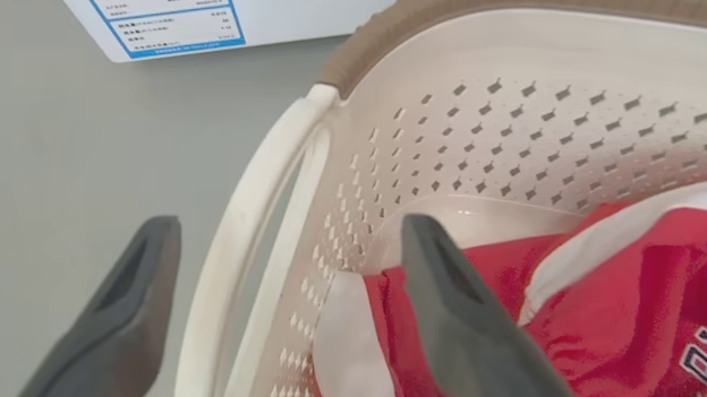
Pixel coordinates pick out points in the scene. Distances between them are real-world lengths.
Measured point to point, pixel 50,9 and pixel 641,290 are 39.7 centimeters apart.
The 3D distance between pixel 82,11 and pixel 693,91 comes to 29.1 centimeters.
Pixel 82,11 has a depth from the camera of 28.6 centimeters.
